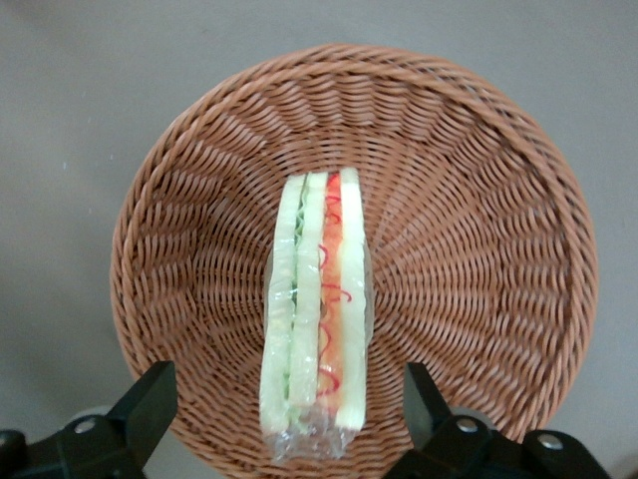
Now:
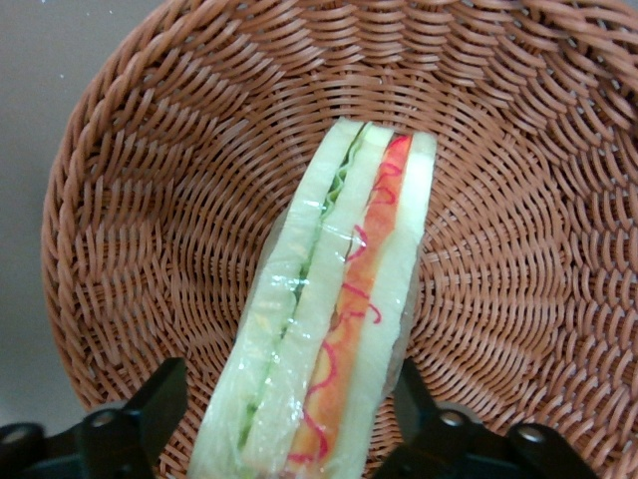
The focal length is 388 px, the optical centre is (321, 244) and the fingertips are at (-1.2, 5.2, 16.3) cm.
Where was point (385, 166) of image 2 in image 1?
[328, 198]
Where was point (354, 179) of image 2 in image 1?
[310, 214]
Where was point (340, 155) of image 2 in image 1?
[296, 202]
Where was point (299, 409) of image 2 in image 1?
[315, 366]
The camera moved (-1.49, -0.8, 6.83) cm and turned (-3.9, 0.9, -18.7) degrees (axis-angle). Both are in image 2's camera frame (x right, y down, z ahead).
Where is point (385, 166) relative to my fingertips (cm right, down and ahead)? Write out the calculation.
Same point in image 1: (328, 198)
Lens distortion: small
With the camera's turn undone = (328, 198) rotated by (3.9, -0.9, 18.7) degrees = (341, 175)
Shift in x = 341 − 385 = -44 px
Pixels from centre = 341 − 321 = 20 px
Depth = (focal length × move right − pixels from centre × move ahead) ÷ shift = (388 × (-1.49) − 20 × 6.83) ÷ (-44) = (-578.12 − 136.6) ÷ (-44) = -714.72 ÷ (-44) = 16.2 cm
Right of the camera = (x − centre x) × depth ÷ focal length = (385 − 321) × 16.2 ÷ 388 = 2.7 cm
Down from the camera = (y − centre y) × depth ÷ focal length = (166 − 244) × 16.2 ÷ 388 = -3.3 cm
Offset = (right, down, depth) − fingertips = (2.7, -3.3, 16.2) − (-1.2, 5.2, 16.3) = (3.9, -8.5, -0.1) cm
Is that point where the fingertips would close? no
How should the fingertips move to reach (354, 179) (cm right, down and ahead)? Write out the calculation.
Same point in image 1: (310, 214)
Lens distortion: small
With the camera's turn undone = (310, 214) rotated by (3.9, -0.9, 18.7) degrees = (318, 185)
Shift in x = 318 − 354 = -36 px
Pixels from centre = 318 − 321 = -3 px
Depth = (focal length × move right − pixels from centre × move ahead) ÷ shift = (388 × (-1.49) − (-3) × 6.83) ÷ (-36) = (-578.12 − (-20.49)) ÷ (-36) = -557.63 ÷ (-36) = 15.5 cm
Right of the camera = (x − centre x) × depth ÷ focal length = (354 − 321) × 15.5 ÷ 388 = 1.3 cm
Down from the camera = (y − centre y) × depth ÷ focal length = (179 − 244) × 15.5 ÷ 388 = -2.6 cm
Offset = (right, down, depth) − fingertips = (1.3, -2.6, 15.5) − (-1.2, 5.2, 16.3) = (2.5, -7.8, -0.8) cm
Is that point where the fingertips would close? no
